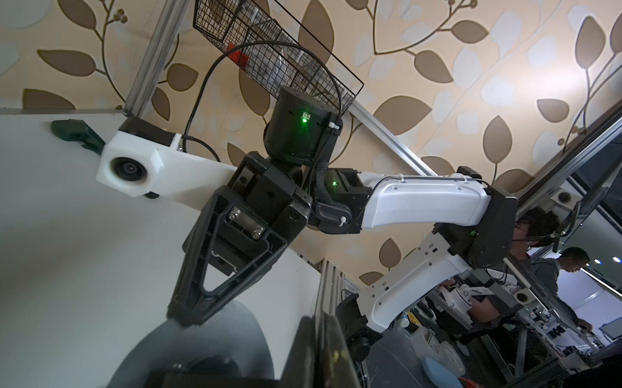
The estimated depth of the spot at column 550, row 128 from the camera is 58.0 centimetres.
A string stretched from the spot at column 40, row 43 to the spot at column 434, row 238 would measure 79.0 centimetres.
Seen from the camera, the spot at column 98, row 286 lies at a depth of 34.6 centimetres.
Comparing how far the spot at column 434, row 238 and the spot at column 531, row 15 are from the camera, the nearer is the spot at column 434, row 238.
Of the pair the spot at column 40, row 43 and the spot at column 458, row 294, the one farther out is the spot at column 458, row 294.
